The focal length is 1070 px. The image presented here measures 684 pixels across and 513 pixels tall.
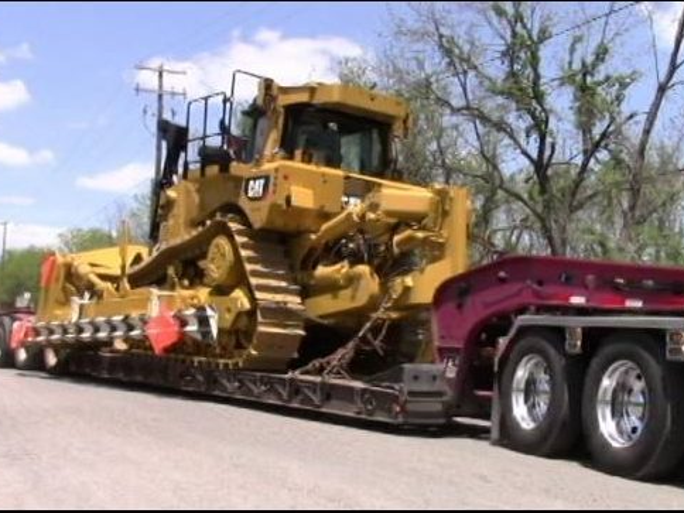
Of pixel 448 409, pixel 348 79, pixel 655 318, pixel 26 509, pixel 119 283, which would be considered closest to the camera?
pixel 26 509

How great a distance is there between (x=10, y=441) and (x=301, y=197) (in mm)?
5027

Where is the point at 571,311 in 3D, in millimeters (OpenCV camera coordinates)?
(2105, 505, 9784)

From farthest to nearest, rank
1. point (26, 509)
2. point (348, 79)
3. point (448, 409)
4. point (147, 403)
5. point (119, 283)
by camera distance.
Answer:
point (348, 79) > point (119, 283) > point (147, 403) > point (448, 409) > point (26, 509)

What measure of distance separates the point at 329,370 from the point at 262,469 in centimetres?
444

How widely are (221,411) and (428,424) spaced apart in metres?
2.88

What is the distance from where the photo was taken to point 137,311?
618 inches

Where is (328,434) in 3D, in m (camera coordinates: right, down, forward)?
(-0.14, 1.80, 10.80)

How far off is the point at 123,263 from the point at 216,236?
343cm

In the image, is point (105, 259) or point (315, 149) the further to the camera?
point (105, 259)

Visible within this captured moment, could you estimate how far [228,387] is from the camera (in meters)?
13.8

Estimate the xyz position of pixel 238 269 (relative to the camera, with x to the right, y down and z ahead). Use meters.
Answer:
(-1.35, 0.17, 13.87)

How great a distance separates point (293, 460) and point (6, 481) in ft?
7.65

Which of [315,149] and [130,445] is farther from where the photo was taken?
[315,149]

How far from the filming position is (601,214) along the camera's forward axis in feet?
94.4

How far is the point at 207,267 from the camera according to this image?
47.4ft

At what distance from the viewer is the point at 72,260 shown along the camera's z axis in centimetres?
1882

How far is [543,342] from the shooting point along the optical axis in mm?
9706

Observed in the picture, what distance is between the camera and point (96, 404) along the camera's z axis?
43.1 feet

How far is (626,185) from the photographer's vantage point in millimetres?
26400

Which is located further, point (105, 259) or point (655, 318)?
point (105, 259)

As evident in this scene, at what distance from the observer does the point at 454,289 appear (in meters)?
11.2

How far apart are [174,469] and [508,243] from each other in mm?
22238
